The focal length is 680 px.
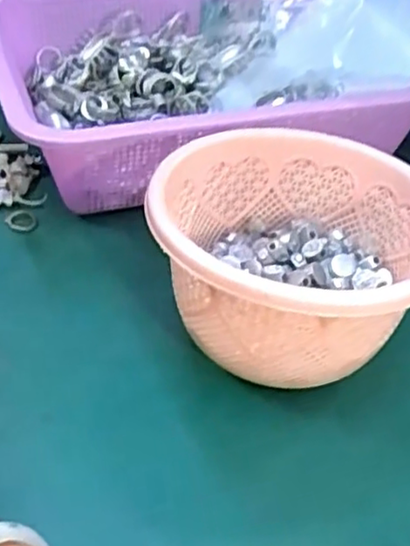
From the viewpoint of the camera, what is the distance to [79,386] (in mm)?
355

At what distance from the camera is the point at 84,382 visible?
35.7 cm

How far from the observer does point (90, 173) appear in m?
0.412

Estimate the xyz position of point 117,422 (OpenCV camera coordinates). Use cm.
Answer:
(-4.5, 7.7, 34.3)

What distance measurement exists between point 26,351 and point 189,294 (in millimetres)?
109

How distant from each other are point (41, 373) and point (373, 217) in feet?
0.671

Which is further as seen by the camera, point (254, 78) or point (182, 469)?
point (254, 78)

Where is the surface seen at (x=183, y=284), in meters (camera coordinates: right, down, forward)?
(-0.010, 0.006, 0.322)

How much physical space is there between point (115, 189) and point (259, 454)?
0.195 m

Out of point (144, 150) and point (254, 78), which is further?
point (254, 78)

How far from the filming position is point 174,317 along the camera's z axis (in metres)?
0.388

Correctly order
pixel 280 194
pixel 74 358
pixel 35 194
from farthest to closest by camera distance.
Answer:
1. pixel 35 194
2. pixel 280 194
3. pixel 74 358

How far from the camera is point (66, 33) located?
52.8 cm

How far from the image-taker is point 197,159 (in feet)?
1.223

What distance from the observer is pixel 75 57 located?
0.530m

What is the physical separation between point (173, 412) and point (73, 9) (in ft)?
1.103

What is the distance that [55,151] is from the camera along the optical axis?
38.5 cm

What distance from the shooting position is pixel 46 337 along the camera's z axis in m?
0.377

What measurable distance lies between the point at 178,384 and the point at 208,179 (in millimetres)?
116

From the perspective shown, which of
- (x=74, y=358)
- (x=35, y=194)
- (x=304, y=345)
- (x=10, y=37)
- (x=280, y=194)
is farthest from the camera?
(x=10, y=37)

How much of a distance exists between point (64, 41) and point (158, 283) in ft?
0.791

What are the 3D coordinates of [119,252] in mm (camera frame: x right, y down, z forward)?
(-55, -13, 430)

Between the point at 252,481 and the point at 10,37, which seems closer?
the point at 252,481
